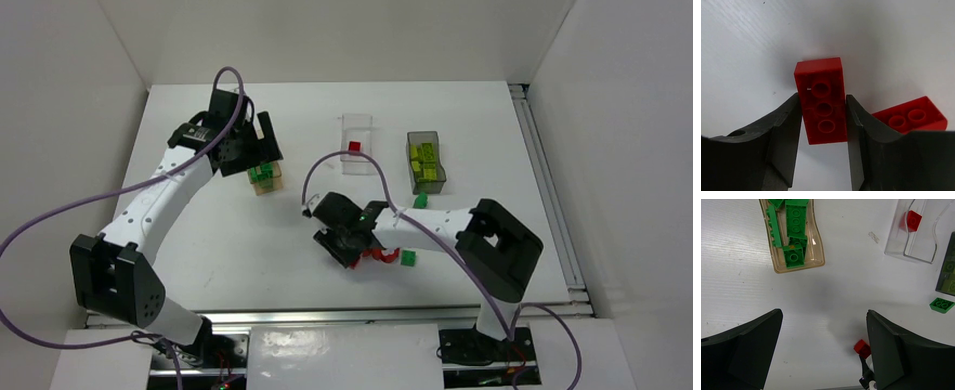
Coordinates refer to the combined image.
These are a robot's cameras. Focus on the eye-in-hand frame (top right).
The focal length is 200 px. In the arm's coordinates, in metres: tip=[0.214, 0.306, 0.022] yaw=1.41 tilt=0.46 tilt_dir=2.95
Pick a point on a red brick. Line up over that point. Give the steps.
Red brick: at (821, 100)
Where the gripper would land: (823, 98)
Error right in the image ≈ -0.001 m
Error up in the image ≈ 0.007 m
Image right, in the arm's axes = (cos(yaw), sin(yaw)) = (cos(1.41), sin(1.41)) = (0.160, 0.987)
Image up, in the arm's axes = (-sin(yaw), cos(yaw)) = (-0.987, 0.160)
Move = error right * image right + error up * image up = -0.001 * (0.160, 0.987) + 0.007 * (-0.987, 0.160) = (-0.007, 0.000) m
Target = tip + move = (0.214, 0.306) + (-0.007, 0.000) = (0.207, 0.306) m
Length of the move = sqrt((-0.007)^2 + 0.000^2) = 0.007 m
Already lined up (within 0.02 m)? 0.007 < 0.02, so yes
